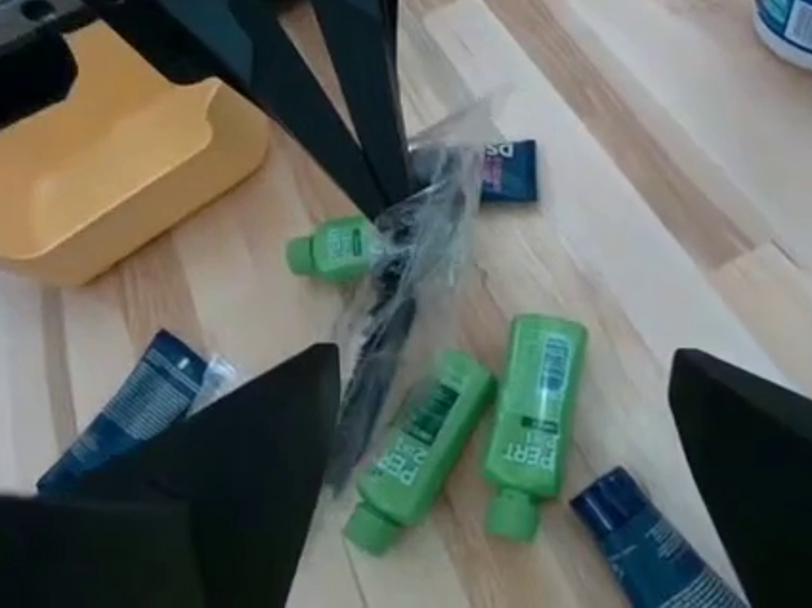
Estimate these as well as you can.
<question>How wide is the green bottle located at <530, 442> from the gripper's point of view (mm)? Roughly is fine. Leave out the unit.</question>
<answer>34</answer>
<question>How long does the green bottle located at <530, 442> measure from end to end (mm)? Roughly is fine. Leave out the unit.</question>
<answer>99</answer>
